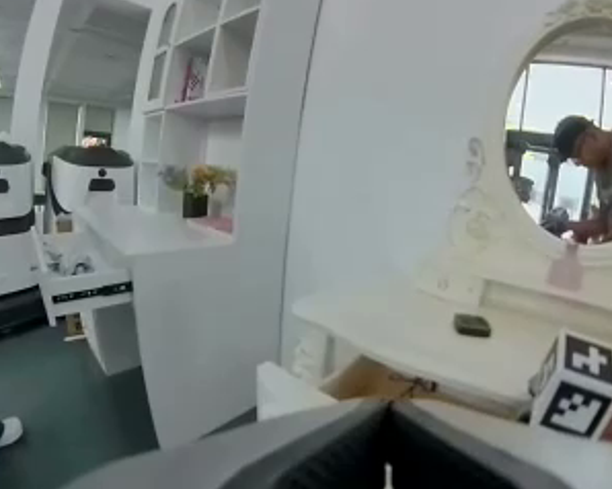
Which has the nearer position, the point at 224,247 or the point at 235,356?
the point at 224,247

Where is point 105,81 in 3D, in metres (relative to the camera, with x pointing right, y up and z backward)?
(-3.248, 2.507, -4.356)

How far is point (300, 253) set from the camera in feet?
4.012

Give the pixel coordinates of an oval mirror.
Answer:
(598,138)

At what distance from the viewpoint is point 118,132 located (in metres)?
5.658

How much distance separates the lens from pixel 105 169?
184.1 centimetres

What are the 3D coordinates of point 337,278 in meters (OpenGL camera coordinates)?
(0.112, -0.122, -1.102)

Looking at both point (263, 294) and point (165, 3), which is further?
point (165, 3)

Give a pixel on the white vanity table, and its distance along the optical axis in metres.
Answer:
[424, 344], 0.479 metres

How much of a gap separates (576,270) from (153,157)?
6.021 feet

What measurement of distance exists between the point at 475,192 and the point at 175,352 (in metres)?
1.038

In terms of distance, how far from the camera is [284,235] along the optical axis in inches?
49.25

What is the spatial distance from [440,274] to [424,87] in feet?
1.858

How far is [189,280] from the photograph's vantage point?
0.990 m

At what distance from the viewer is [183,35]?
1339 mm

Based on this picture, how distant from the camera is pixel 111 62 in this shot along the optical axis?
3677mm

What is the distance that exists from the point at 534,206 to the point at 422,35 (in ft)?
2.062

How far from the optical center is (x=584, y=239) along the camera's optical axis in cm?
55.7

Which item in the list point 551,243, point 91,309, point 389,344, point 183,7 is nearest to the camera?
point 389,344
